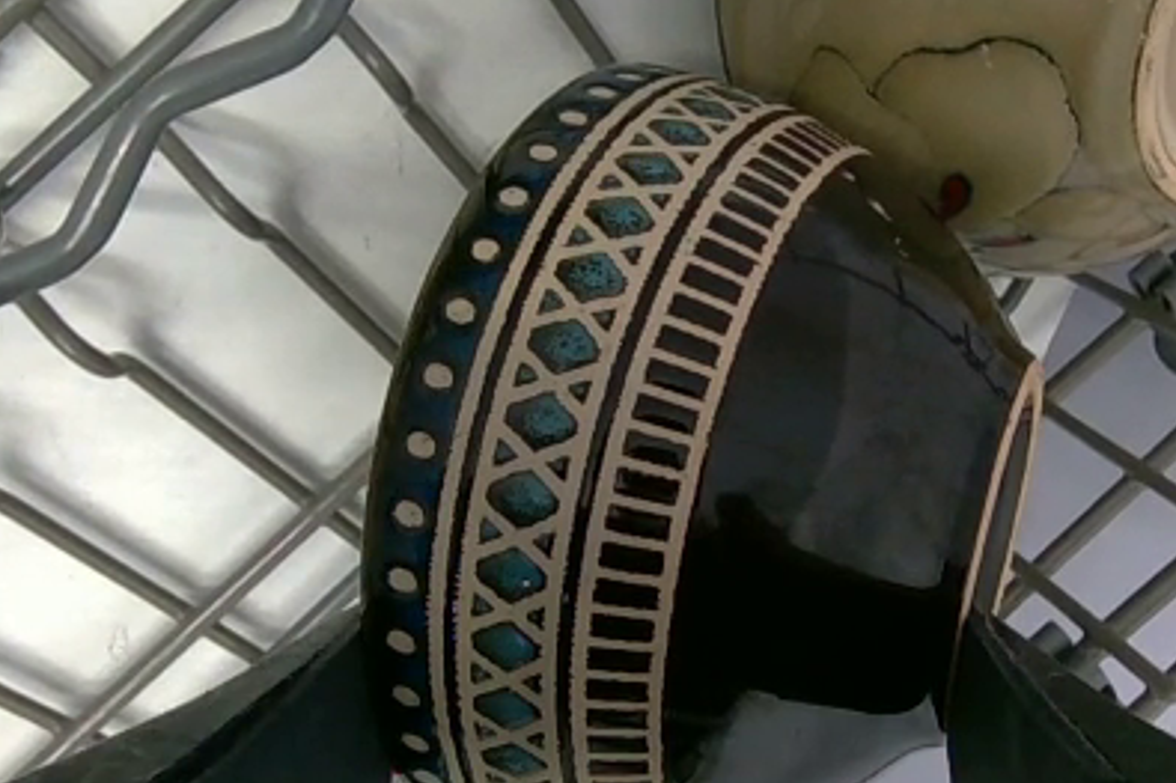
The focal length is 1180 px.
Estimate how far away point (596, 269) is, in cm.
11.4
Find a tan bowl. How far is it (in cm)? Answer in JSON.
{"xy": [1094, 7], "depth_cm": 14.7}
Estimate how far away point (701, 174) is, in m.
0.119
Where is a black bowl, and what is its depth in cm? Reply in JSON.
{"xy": [710, 418], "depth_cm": 11.4}
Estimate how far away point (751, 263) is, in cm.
11.7
